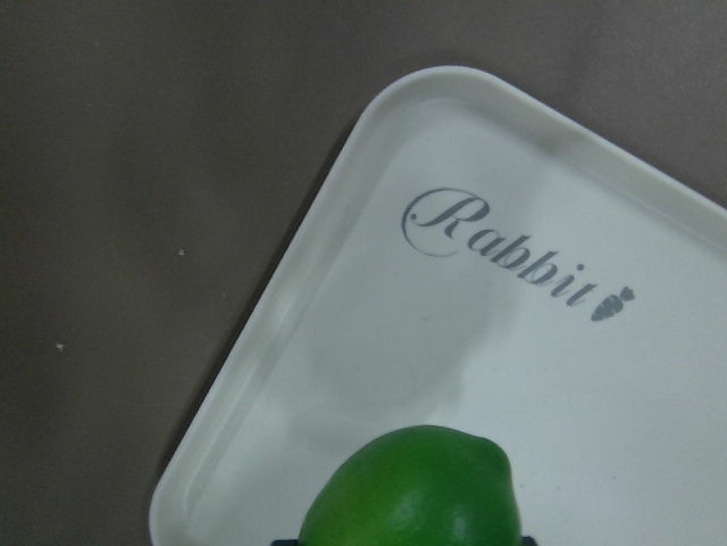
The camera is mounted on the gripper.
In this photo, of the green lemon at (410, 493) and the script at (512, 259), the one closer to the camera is the green lemon.
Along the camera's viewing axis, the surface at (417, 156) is 19.4 cm out.
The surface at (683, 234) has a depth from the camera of 19.2 cm.
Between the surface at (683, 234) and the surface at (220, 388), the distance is 18.0 cm.
